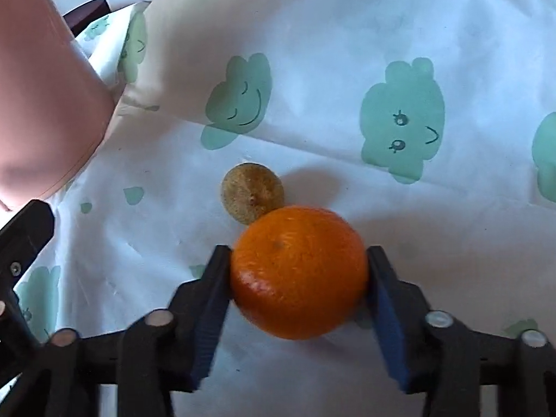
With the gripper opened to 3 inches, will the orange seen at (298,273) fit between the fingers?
yes
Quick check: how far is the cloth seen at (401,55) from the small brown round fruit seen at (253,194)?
approximately 4.0 inches
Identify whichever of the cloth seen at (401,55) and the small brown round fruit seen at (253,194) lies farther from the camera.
the cloth
